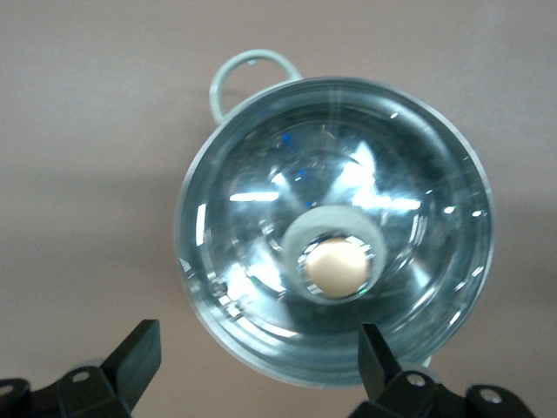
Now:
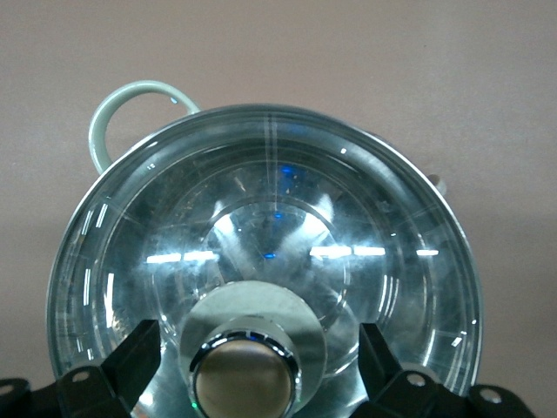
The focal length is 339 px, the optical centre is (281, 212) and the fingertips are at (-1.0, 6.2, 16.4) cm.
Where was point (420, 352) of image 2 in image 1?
[435, 285]
